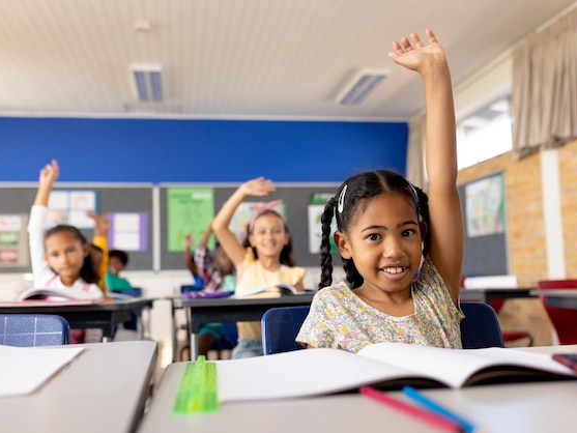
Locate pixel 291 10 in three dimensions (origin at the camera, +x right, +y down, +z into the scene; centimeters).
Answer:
(2, -146, 442)

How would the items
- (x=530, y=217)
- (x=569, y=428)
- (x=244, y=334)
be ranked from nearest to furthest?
(x=569, y=428) < (x=244, y=334) < (x=530, y=217)

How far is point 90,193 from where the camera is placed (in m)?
6.74

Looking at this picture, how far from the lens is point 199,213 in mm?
6875

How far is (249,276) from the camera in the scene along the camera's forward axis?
10.2ft

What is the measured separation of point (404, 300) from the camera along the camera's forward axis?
51.1 inches

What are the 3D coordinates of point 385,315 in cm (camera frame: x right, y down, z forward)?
(19, 19, 122)

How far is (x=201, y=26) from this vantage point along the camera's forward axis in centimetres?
468

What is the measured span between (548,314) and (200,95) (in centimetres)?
429

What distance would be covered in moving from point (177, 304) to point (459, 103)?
15.6ft

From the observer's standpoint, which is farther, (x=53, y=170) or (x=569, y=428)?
(x=53, y=170)

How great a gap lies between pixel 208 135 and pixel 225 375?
21.7ft

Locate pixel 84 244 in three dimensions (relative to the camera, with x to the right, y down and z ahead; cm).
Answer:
(-109, 15, 332)

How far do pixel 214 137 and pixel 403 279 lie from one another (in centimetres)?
606

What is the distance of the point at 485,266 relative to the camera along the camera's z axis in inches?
234

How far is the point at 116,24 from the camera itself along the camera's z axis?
15.1 feet

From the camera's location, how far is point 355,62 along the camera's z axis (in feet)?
18.0

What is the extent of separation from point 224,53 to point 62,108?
7.76 feet

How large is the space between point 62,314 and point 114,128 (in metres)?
5.04

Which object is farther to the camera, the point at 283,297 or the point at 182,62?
the point at 182,62

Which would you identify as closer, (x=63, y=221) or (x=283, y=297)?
(x=283, y=297)

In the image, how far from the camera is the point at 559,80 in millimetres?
4524

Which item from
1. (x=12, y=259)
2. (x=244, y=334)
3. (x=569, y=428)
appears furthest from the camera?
(x=12, y=259)
